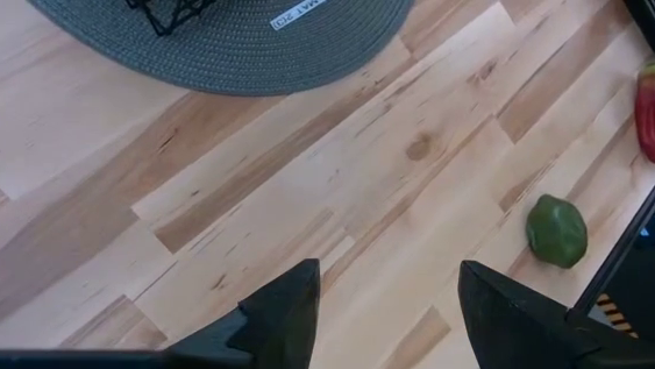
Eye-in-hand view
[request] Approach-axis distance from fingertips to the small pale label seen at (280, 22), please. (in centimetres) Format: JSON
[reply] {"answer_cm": 25.3}
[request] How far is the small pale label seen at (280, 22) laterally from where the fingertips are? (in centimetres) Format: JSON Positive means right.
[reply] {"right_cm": -7.9}
